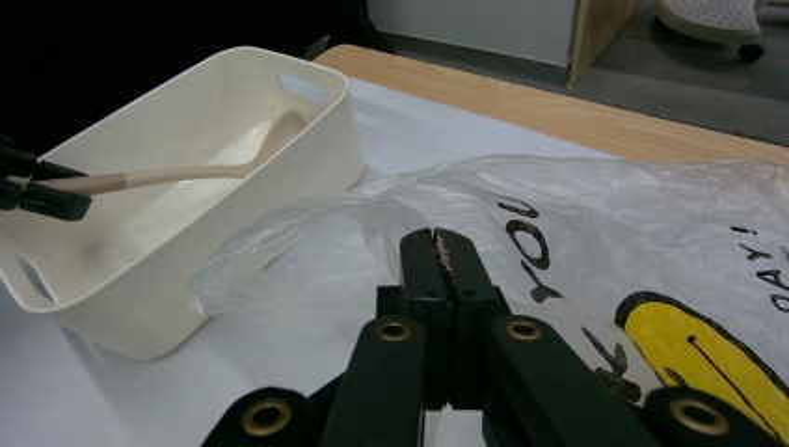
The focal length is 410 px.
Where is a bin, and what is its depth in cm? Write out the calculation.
Position in the image: (280, 176)
Edges: (43, 314), (311, 64)
Apparent size = √((311 − 43)² + (314 − 64)²) = 367 px
True size ≈ 27.6 cm
Depth = focal length × true size / apparent size = 410 × 27.6 / 367 = 30.8 cm
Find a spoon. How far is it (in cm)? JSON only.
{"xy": [187, 172], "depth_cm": 37.1}
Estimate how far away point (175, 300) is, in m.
0.280
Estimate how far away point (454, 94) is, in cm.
49.5
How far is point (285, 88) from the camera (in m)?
0.430
